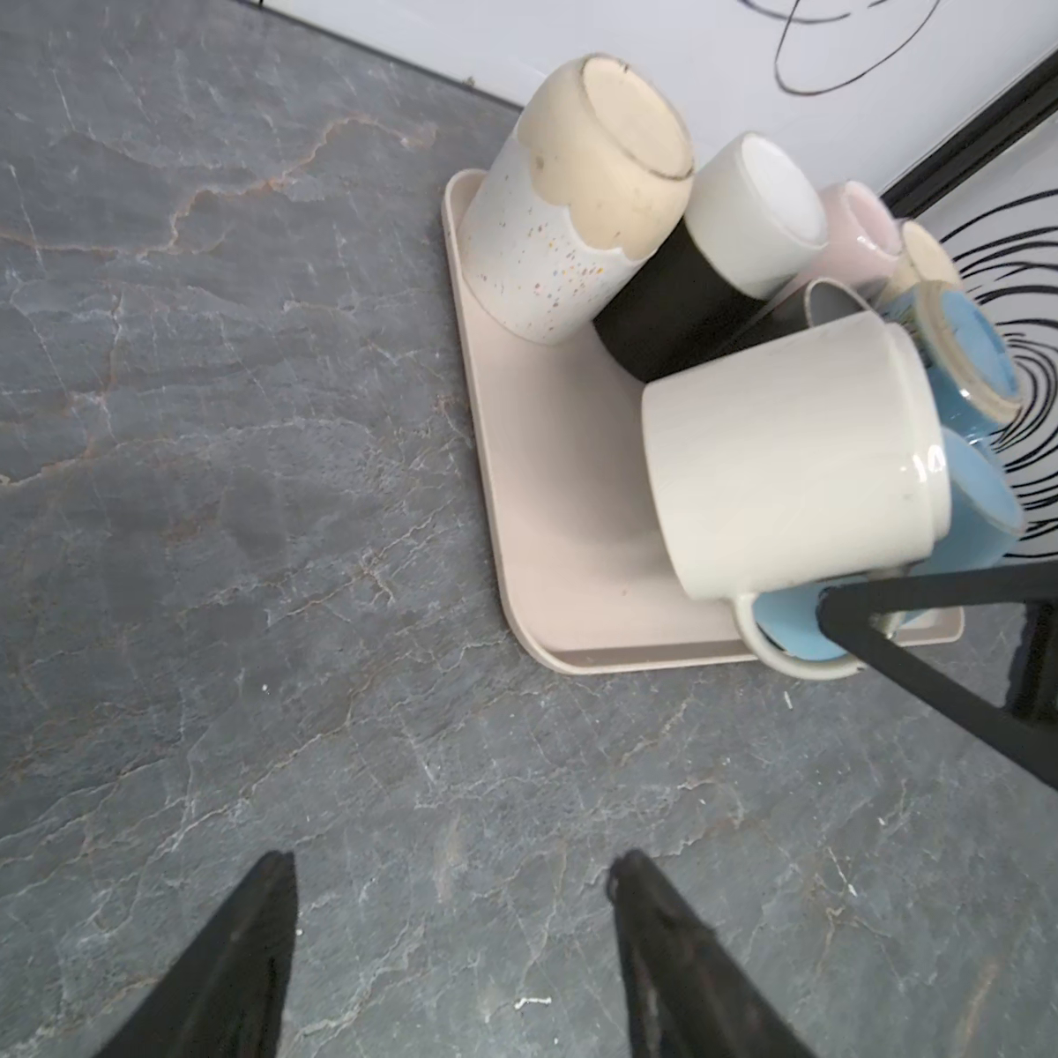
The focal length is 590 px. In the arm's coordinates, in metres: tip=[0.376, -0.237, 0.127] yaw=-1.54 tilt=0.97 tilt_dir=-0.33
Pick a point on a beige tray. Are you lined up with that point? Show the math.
Beige tray: pixel (560, 495)
Spot straight below the gripper: (279, 853)
Error right in the image ≈ 0.121 m
Error up in the image ≈ 0.147 m
Image right, in the arm's axes = (cos(yaw), sin(yaw)) = (cos(-1.54), sin(-1.54)) = (0.031, -1.000)
Image up, in the arm's axes = (-sin(yaw), cos(yaw)) = (1.000, 0.031)
Move = error right × image right + error up × image up = 0.121 × (0.031, -1.000) + 0.147 × (1.000, 0.031) = (0.151, -0.116) m
Target = tip + move = (0.376, -0.237) + (0.151, -0.116) = (0.527, -0.353) m
Distance to move = √(0.151² + (-0.116)²) = 0.190 m
Lined up (within 0.02 m)? 0.190 ≥ 0.02, so no
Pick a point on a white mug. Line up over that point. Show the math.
White mug: pixel (798, 468)
Spot straight below the gripper: (279, 853)
Error right in the image ≈ 0.124 m
Error up in the image ≈ 0.103 m
Image right, in the arm's axes = (cos(yaw), sin(yaw)) = (cos(-1.54), sin(-1.54)) = (0.031, -1.000)
Image up, in the arm's axes = (-sin(yaw), cos(yaw)) = (1.000, 0.031)
Move = error right × image right + error up × image up = 0.124 × (0.031, -1.000) + 0.103 × (1.000, 0.031) = (0.107, -0.121) m
Target = tip + move = (0.376, -0.237) + (0.107, -0.121) = (0.483, -0.358) m
Distance to move = √(0.107² + (-0.121)²) = 0.162 m
Already lined up (within 0.02 m)? 0.162 ≥ 0.02, so no
